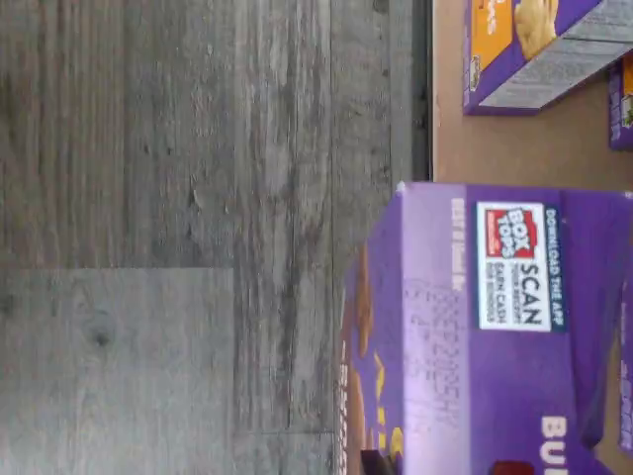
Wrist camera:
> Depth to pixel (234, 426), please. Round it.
Looks like 18 inches.
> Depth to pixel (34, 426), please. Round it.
Looks like 17 inches.
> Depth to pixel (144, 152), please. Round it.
Looks like 18 inches.
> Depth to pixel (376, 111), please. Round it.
Looks like 19 inches.
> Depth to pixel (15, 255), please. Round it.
Looks like 17 inches.
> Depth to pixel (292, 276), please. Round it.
Looks like 18 inches.
